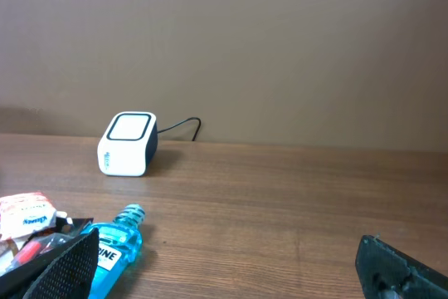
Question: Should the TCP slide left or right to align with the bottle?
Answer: left

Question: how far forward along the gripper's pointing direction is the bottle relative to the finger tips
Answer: 0.163 m

